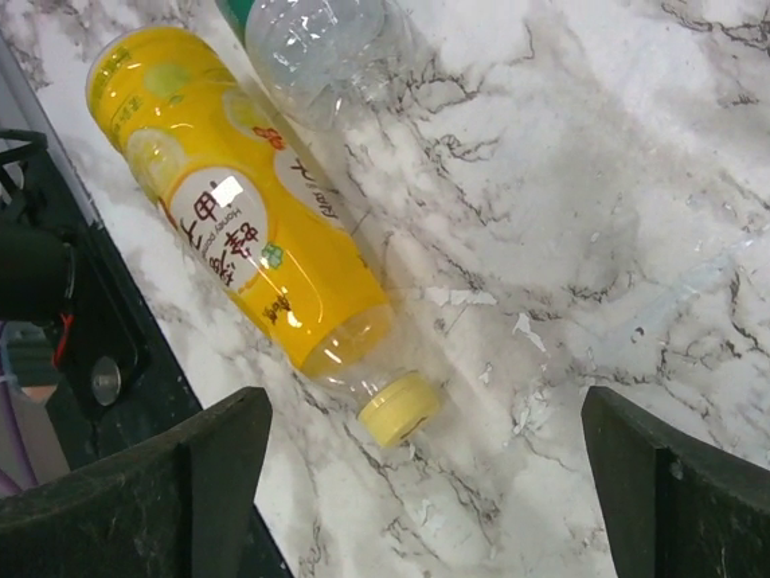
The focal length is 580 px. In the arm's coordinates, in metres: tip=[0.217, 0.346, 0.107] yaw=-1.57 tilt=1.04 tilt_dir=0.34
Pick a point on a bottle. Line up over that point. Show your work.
Bottle: at (245, 200)
Where the gripper would land: (545, 387)
Offset right in the image ≈ -0.103 m
Offset up in the image ≈ 0.075 m
Image right, in the arm's axes = (cos(yaw), sin(yaw)) = (cos(-1.57), sin(-1.57)) = (0.001, -1.000)
Image up, in the arm's axes = (-sin(yaw), cos(yaw)) = (1.000, 0.001)
Move = offset right × image right + offset up × image up = -0.103 × (0.001, -1.000) + 0.075 × (1.000, 0.001) = (0.075, 0.103) m
Goal = tip + move = (0.217, 0.346) + (0.075, 0.103) = (0.292, 0.449) m
Distance to move = √(0.075² + 0.103²) = 0.127 m
Lined up before the move (within 0.02 m)? 0.127 ≥ 0.02, so no
